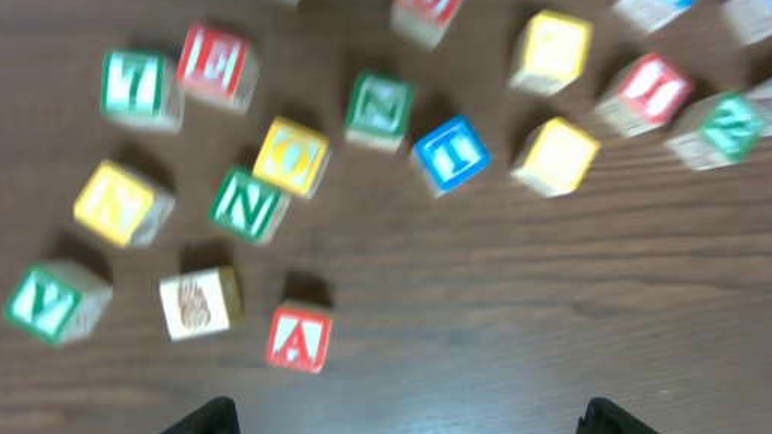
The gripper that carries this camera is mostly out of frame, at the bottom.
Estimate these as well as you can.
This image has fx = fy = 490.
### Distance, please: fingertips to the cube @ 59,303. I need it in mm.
227

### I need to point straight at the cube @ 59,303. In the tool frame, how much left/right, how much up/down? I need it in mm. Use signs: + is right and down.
[-172, 57]

